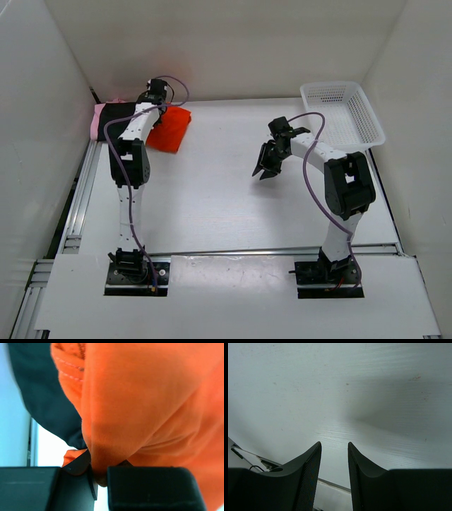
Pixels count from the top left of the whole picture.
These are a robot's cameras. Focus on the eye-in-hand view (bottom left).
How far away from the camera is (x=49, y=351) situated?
0.20 metres

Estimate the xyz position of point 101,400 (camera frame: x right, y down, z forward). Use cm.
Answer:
(-0.5, -1.8, 8.7)

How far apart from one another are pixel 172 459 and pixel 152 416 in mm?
82

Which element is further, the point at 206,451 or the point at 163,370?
the point at 206,451

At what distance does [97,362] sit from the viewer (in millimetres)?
87

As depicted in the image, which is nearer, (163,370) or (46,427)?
(163,370)

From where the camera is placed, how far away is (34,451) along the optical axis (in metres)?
0.34

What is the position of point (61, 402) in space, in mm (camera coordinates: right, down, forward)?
(-72, -40, 209)

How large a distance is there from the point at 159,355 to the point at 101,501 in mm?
257

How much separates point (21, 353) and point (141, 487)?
27.9 centimetres

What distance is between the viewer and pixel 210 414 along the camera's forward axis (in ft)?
0.48

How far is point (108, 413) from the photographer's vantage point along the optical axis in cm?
8.7

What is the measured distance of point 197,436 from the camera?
153mm

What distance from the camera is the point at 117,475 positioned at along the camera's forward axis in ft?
0.11

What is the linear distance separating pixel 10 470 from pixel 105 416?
5.9 centimetres

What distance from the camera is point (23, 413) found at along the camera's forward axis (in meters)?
0.36

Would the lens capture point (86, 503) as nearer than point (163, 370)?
Yes
